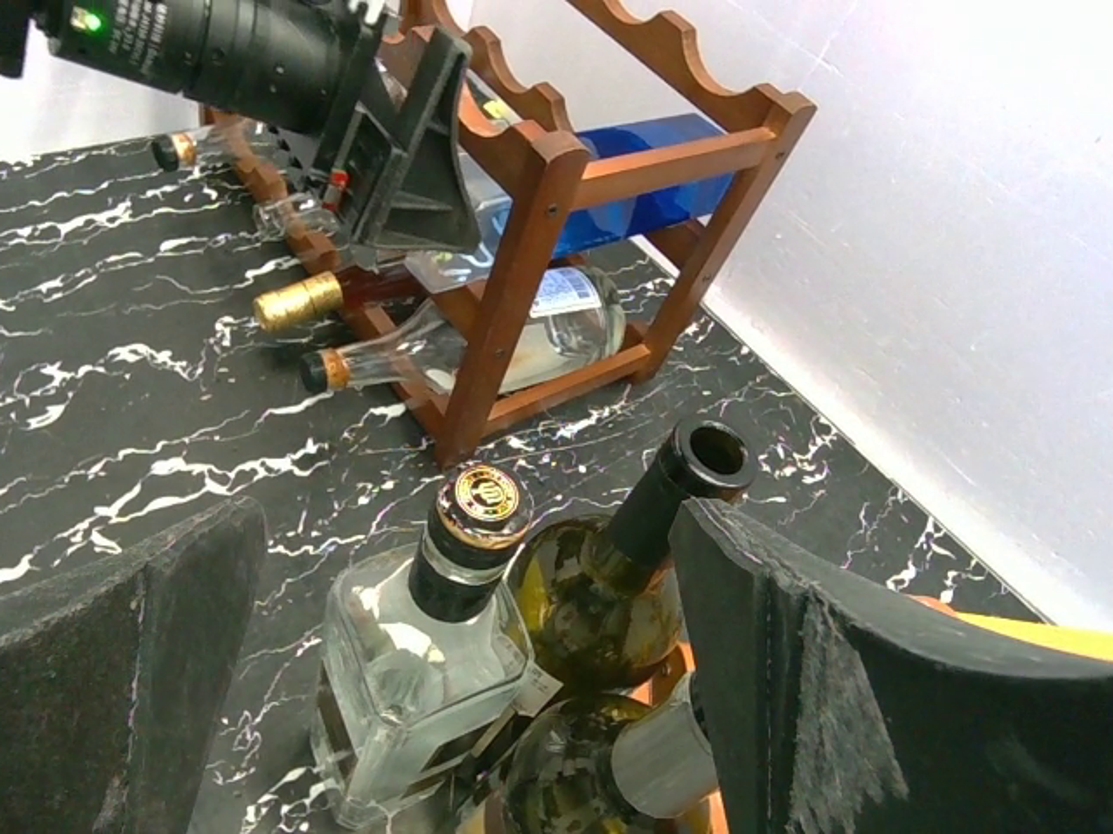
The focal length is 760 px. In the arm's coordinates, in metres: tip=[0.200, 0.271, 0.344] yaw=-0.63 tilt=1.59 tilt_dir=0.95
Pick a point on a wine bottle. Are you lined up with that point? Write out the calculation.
Wine bottle: at (425, 650)
Where the gripper would land if lowered straight down: below the image
Error right in the image ≈ 0.007 m
Error up in the image ≈ 0.025 m
Image right, in the arm's axes = (cos(yaw), sin(yaw)) = (cos(-0.63), sin(-0.63)) = (0.808, -0.589)
Image up, in the arm's axes = (-sin(yaw), cos(yaw)) = (0.589, 0.808)
Move = error right * image right + error up * image up = 0.007 * (0.808, -0.589) + 0.025 * (0.589, 0.808) = (0.020, 0.016) m
Target = tip + move = (0.200, 0.271) + (0.020, 0.016) = (0.220, 0.287) m
Length of the move = sqrt(0.020^2 + 0.016^2) = 0.026 m
Lined up (within 0.02 m)? 0.026 >= 0.02, so no
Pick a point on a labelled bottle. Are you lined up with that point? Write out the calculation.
Labelled bottle: at (609, 772)
Where the gripper would land if lowered straight down: below the image
Error right in the image ≈ 0.068 m
Error up in the image ≈ -0.011 m, after correcting for the viewing angle (in raw pixels, the point is above the landing spot)
Image right, in the arm's axes = (cos(yaw), sin(yaw)) = (cos(-0.63), sin(-0.63)) = (0.808, -0.589)
Image up, in the arm's axes = (-sin(yaw), cos(yaw)) = (0.589, 0.808)
Move = error right * image right + error up * image up = 0.068 * (0.808, -0.589) + (-0.011) * (0.589, 0.808) = (0.048, -0.049) m
Target = tip + move = (0.200, 0.271) + (0.048, -0.049) = (0.248, 0.222) m
Length of the move = sqrt(0.048^2 + (-0.049)^2) = 0.069 m
Lined up (within 0.02 m)? 0.069 >= 0.02, so no
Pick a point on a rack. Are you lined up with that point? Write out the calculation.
Rack: at (533, 155)
Where the gripper would land if lowered straight down: below the image
Error right in the image ≈ 0.035 m
Error up in the image ≈ 0.254 m
Image right, in the arm's axes = (cos(yaw), sin(yaw)) = (cos(-0.63), sin(-0.63)) = (0.808, -0.589)
Image up, in the arm's axes = (-sin(yaw), cos(yaw)) = (0.589, 0.808)
Move = error right * image right + error up * image up = 0.035 * (0.808, -0.589) + 0.254 * (0.589, 0.808) = (0.178, 0.185) m
Target = tip + move = (0.200, 0.271) + (0.178, 0.185) = (0.378, 0.456) m
Length of the move = sqrt(0.178^2 + 0.185^2) = 0.257 m
Lined up (within 0.02 m)? 0.257 >= 0.02, so no
